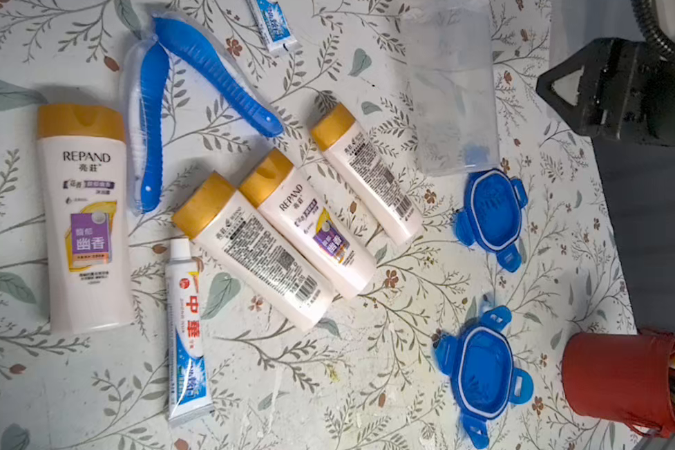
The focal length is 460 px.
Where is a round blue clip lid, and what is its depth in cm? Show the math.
Pixel: (486, 224)
Endpoints: (485, 248), (509, 177)
Span in the image = sqrt((509 - 485)^2 + (248 - 177)^2) = 75 px
True span: about 8.3 cm
Depth = focal length * true span / span in the image = 460 * 8.3 / 75 = 50.9 cm
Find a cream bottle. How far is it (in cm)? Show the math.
Pixel: (279, 192)
Endpoints: (257, 168), (369, 281)
Span in the image = sqrt((369 - 257)^2 + (281 - 168)^2) = 159 px
True span: about 11.6 cm
Depth = focal length * true span / span in the image = 460 * 11.6 / 159 = 33.6 cm
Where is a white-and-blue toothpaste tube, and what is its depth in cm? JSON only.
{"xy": [187, 402], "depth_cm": 28.3}
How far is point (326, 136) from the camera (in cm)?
36.1
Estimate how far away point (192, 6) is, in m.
0.328
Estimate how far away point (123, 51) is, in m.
0.297
